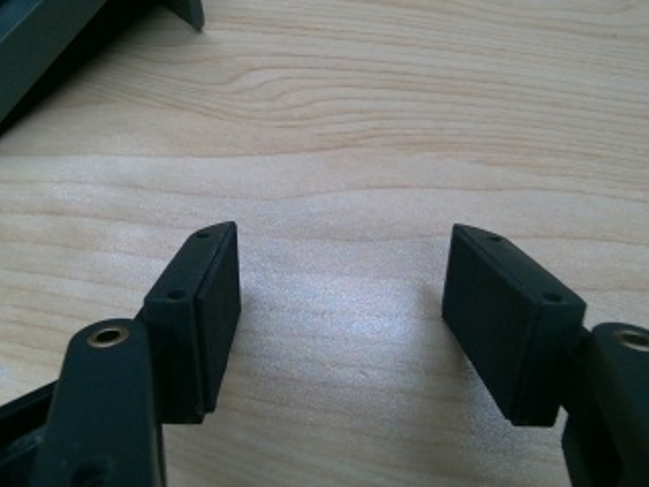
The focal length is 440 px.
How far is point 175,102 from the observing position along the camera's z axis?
139 mm

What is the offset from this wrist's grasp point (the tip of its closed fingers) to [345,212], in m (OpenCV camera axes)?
(0.001, -0.015, 0.008)

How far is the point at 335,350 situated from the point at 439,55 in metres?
0.111

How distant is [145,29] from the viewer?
157 millimetres

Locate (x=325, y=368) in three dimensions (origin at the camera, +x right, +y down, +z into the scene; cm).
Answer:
(0.0, 2.8, 10.0)

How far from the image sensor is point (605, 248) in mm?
118

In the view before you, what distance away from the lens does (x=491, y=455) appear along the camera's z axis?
0.093 meters

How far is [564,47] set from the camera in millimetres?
159

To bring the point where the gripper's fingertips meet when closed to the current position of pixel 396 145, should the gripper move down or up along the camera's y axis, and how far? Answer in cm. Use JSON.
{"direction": "up", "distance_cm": 3.6}

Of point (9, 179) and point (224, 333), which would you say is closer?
point (224, 333)

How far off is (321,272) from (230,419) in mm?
40

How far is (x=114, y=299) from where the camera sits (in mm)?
106

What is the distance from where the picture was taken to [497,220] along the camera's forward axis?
0.121 m

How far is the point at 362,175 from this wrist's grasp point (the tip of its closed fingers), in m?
0.030

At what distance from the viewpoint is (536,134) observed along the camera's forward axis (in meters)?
0.138

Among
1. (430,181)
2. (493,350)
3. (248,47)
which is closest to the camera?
(493,350)

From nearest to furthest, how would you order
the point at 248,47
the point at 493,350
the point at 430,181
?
the point at 493,350 → the point at 430,181 → the point at 248,47

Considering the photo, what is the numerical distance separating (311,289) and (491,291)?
0.150ft

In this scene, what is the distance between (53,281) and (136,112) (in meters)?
0.059

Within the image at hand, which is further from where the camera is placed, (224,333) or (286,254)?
(286,254)

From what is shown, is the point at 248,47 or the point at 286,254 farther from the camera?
the point at 248,47

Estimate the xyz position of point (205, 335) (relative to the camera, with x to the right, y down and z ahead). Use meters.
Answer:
(-0.018, 0.014, 0.067)

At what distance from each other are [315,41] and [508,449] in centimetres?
13.7

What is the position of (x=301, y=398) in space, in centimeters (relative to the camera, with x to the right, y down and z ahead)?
(-0.5, 3.4, 9.7)

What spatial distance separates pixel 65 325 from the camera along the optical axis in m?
0.102

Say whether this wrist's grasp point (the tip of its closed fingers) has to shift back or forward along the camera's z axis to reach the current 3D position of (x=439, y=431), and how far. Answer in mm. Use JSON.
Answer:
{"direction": "back", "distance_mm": 18}

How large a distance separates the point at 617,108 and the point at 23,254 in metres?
0.182
